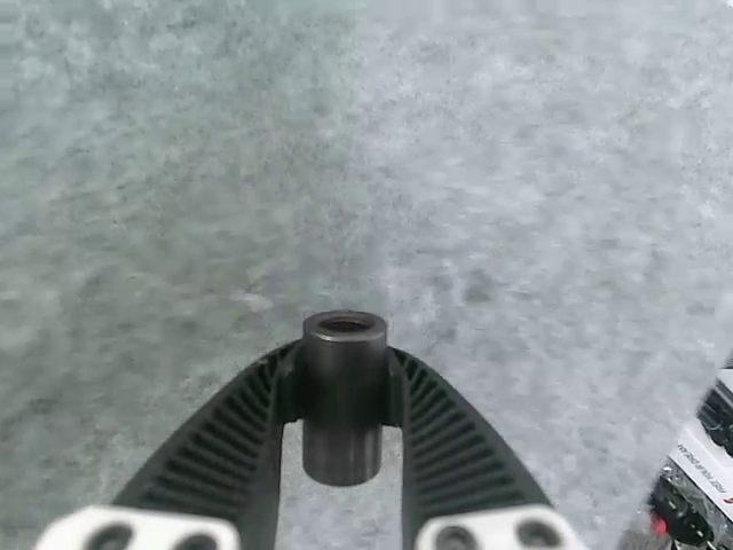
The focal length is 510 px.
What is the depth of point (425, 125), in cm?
18.6
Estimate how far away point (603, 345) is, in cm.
20.0
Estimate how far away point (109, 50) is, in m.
0.152
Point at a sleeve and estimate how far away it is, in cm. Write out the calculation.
Pixel: (341, 389)
Endpoints: (338, 486), (343, 311)
Size in pixels = sqrt((343 - 338)^2 + (486 - 311)^2) = 175 px
Real size: about 4.1 cm
Depth = focal length * real size / size in pixels = 510 * 4.1 / 175 = 11.9 cm
